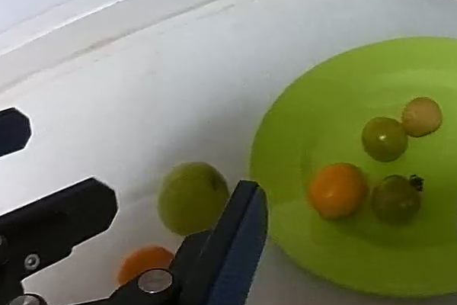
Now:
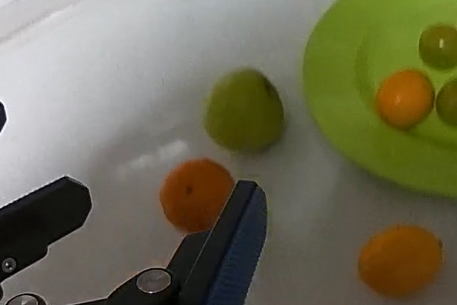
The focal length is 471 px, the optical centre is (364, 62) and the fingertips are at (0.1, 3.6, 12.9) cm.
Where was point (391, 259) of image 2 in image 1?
out of view
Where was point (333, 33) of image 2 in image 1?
[286, 117]
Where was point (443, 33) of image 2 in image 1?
[386, 126]
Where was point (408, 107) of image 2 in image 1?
[340, 203]
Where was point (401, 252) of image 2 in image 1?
out of view
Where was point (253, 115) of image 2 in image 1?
[201, 205]
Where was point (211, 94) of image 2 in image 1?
[163, 184]
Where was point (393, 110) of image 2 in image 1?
[325, 206]
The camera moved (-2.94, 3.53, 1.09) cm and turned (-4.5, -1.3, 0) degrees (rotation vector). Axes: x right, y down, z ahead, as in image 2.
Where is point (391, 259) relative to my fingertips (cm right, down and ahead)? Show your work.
In image 1: out of view, so can't triangulate
Depth by eye ~ 18.8 cm
Right of the camera ~ 1.2 cm
Down from the camera ~ 8.4 cm
From the fingertips = (right, down, depth) - fingertips = (1.2, 8.4, 18.8) - (0.1, 3.6, 12.9) = (1.1, 4.8, 5.9) cm
If I closed now, would that point be between the fingertips? no
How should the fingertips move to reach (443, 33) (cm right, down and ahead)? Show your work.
In image 1: (386, 126)
Lens distortion: small
Without the rotation = (386, 126) rotated by (4.5, 1.3, 0) degrees = (397, 89)
Disparity in y = 89 - 33 = 56 px
Pixels from centre = 89 - 62 = 27 px
Depth = (focal length * move down - pixels from centre * move ahead) / disparity = (471 * 3.53 - 27 * 1.09) / 56 = (1662.63 - 29.43) / 56 = 1633.2 / 56 = 29.2 cm
Right of the camera ~ 5.0 cm
Down from the camera ~ -1.9 cm
From the fingertips = (right, down, depth) - fingertips = (5.0, -1.9, 29.2) - (0.1, 3.6, 12.9) = (4.9, -5.5, 16.3) cm
If I closed now, would that point be between the fingertips? no
